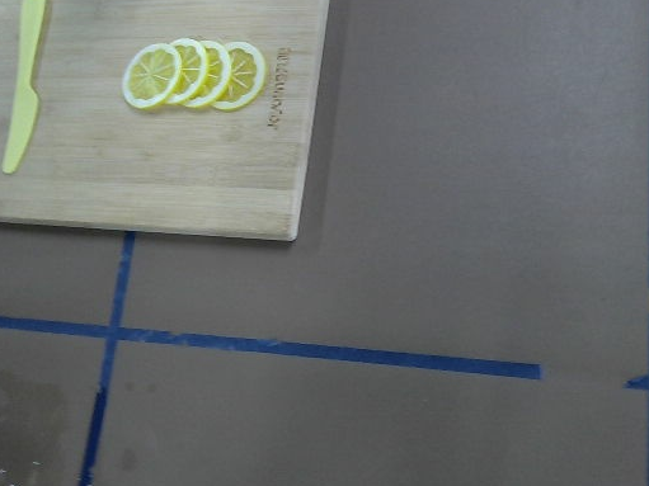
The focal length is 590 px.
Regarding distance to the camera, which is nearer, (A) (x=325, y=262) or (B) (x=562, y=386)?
(B) (x=562, y=386)

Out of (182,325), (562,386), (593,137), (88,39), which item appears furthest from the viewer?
(88,39)

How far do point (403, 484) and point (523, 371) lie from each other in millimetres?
112

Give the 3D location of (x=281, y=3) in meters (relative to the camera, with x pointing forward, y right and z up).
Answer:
(0.486, -0.035, 0.198)

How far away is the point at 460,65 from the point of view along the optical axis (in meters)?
0.455

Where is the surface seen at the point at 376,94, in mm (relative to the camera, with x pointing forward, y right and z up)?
(466, 41, 118)

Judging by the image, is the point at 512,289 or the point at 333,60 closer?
the point at 512,289

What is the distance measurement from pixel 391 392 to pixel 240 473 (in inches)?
4.86

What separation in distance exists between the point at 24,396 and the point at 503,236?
39.3 cm

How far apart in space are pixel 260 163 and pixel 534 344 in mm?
240

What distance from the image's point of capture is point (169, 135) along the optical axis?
1.576 feet

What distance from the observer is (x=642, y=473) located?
14.33 inches

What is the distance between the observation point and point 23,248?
508 mm

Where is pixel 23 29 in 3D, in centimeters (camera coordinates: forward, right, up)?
(53.4, -27.0, 19.2)

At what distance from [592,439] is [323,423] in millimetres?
179

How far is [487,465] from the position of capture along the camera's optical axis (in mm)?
386

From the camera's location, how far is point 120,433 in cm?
44.9

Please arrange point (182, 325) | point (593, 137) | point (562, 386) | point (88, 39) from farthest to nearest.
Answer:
point (88, 39) → point (182, 325) → point (593, 137) → point (562, 386)

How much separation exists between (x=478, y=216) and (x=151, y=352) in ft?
0.882

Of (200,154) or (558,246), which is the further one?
(200,154)

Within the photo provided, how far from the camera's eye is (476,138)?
43.9 centimetres

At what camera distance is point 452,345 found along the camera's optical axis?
1.340 feet

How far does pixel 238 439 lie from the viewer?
427 millimetres
